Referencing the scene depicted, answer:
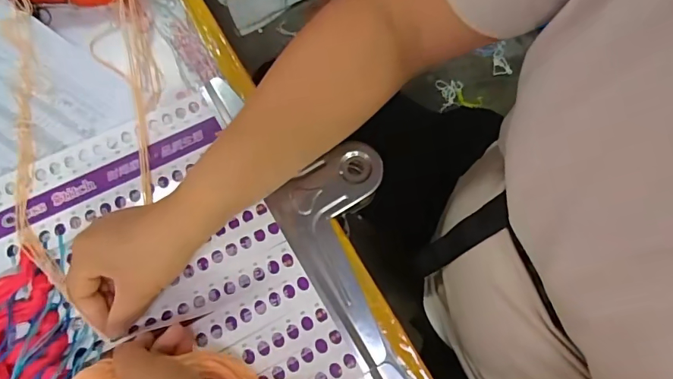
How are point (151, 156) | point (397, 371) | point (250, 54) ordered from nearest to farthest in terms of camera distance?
point (397, 371)
point (151, 156)
point (250, 54)

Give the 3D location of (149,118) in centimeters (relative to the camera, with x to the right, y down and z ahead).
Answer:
(-17.8, -6.8, 42.7)

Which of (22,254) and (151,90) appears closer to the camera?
(22,254)

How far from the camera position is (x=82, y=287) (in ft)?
1.094

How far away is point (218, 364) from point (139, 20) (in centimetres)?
34.3

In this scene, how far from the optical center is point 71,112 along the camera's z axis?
1.403ft

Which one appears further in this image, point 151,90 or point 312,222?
point 151,90

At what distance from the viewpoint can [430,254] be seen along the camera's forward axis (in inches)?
16.52

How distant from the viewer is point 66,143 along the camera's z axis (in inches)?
16.38

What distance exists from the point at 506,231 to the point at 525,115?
9.7 cm

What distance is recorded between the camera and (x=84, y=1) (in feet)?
1.475

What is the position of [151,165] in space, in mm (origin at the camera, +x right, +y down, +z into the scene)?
(-170, -22, 412)

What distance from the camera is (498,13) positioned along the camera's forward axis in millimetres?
292

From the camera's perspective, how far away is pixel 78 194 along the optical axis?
0.401 meters

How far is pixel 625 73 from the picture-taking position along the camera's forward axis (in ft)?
0.714

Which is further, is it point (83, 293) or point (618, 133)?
point (83, 293)

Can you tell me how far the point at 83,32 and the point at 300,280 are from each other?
1.084 feet

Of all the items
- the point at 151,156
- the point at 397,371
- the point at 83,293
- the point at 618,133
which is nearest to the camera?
the point at 618,133

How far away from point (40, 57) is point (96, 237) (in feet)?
0.739

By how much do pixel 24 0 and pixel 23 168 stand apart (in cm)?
16.5

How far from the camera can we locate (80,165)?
16.14 inches

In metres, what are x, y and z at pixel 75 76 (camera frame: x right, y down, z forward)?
(-0.255, -0.110, 0.437)
